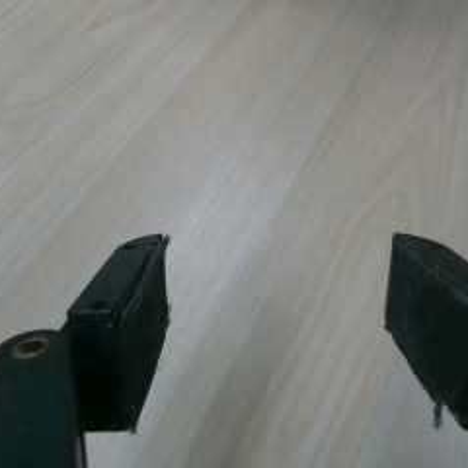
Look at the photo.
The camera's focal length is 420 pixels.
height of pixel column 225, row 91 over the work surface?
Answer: Approximately 0.000 meters
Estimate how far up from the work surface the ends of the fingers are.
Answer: Approximately 0.060 meters
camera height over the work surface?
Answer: Approximately 0.164 meters
